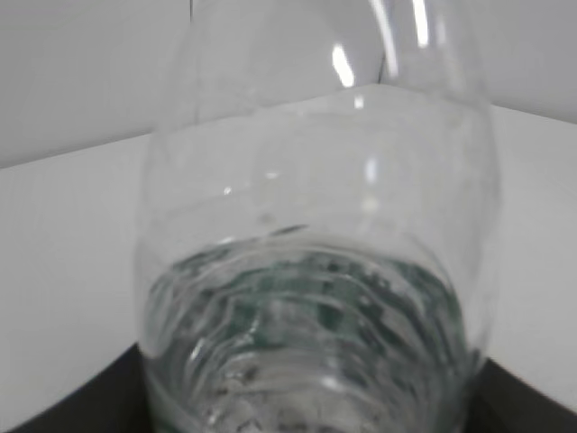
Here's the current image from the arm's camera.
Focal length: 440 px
[request] Estimate the camera's range to point 471,145. Measure in meters. No need to be exact.
[reply] 0.45
[request] Less than 0.13 metres from the camera: is that where point 22,235 is? True or false?
[reply] false
[request] How far is point 365,209 from me, looking through this camera? Measure in meters. No need to be exact.
[reply] 0.32
[request] What's the distance to point 407,195 from the camera position? Measure in meters. No need to be exact.
[reply] 0.34
[request] Depth estimate for point 496,404, please. Measure in meters. No need to be exact.
[reply] 0.07
[request] Measure the straight-line distance from point 496,404 to point 471,145. Measure in meters. No need to be exact.
[reply] 0.42
[request] From this vantage point, how far off is point 75,192? Measure in meters. No need to be exact.
[reply] 0.29
